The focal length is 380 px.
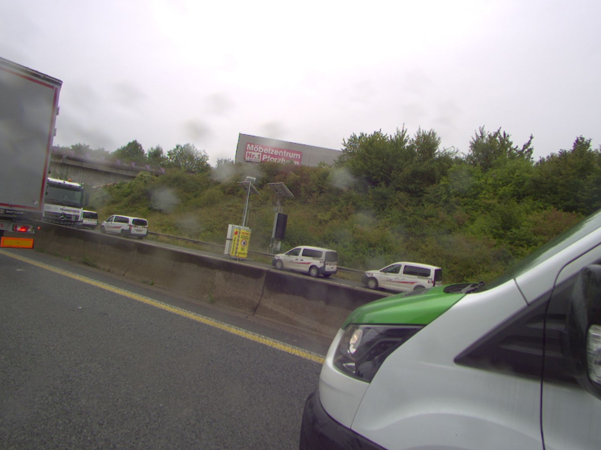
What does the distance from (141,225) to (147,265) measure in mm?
28541

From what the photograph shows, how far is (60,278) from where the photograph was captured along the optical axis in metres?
7.61

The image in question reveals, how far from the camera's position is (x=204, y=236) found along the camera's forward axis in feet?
111

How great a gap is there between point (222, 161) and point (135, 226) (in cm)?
4404

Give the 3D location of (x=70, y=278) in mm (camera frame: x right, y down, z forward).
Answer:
(-4658, 1046, 7915)

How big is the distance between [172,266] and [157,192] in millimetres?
43960

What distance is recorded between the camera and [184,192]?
4927 cm

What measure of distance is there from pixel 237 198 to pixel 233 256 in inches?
825

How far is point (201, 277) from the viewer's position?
7830 mm

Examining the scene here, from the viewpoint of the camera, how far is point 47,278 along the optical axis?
7.62m

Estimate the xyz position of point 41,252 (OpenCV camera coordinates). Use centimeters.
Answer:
(-732, 75, 1108)

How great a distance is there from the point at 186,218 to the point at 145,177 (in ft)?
55.8

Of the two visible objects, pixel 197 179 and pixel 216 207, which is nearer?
pixel 216 207

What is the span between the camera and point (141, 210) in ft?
155

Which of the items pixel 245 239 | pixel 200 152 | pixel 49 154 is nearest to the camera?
pixel 49 154

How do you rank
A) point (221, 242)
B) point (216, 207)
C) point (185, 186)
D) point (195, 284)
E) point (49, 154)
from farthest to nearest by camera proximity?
1. point (185, 186)
2. point (216, 207)
3. point (221, 242)
4. point (49, 154)
5. point (195, 284)

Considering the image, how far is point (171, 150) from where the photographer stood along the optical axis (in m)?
75.6

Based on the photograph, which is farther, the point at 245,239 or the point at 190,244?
the point at 190,244

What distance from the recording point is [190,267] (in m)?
8.07

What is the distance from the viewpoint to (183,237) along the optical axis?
4033 cm

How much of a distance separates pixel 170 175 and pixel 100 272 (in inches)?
1737

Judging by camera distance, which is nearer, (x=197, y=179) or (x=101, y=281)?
(x=101, y=281)

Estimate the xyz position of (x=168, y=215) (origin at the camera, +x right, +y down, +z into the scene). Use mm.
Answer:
(-16168, -1134, 47589)
